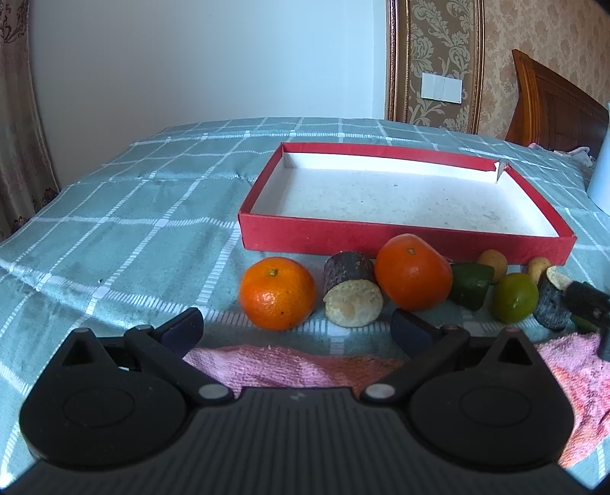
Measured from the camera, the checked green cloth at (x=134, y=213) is 11.3 inches away.
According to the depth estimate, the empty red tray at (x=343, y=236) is 7.9 inches from the camera.
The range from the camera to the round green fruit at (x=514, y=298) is 5.4 inches.
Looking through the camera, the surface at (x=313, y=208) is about 10.7 inches away.
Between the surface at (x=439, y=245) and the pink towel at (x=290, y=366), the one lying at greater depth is the surface at (x=439, y=245).
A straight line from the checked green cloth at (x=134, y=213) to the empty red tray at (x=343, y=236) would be 9.3 inches long.
